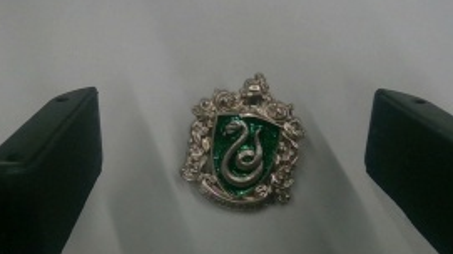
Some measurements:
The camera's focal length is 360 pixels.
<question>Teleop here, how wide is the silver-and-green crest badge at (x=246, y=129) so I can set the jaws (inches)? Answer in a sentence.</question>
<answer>In reality, the silver-and-green crest badge at (x=246, y=129) is 1.3 inches wide.</answer>
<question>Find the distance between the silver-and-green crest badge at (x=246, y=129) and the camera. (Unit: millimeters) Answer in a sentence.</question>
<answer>The silver-and-green crest badge at (x=246, y=129) appears at a camera distance of 105 millimeters.</answer>
